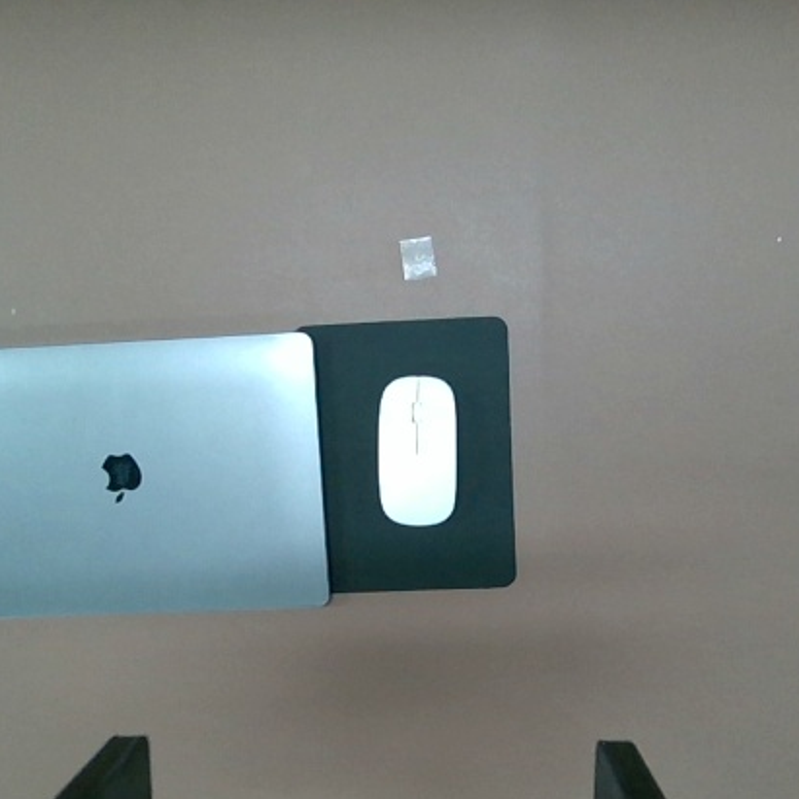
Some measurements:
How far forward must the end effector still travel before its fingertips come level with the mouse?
Along the gripper's pointing direction, the mouse lies ahead of the fingertips by 414 millimeters.
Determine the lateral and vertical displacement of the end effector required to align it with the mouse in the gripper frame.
The horizontal and vertical correction to target the mouse is 7 millimeters right and 44 millimeters up.
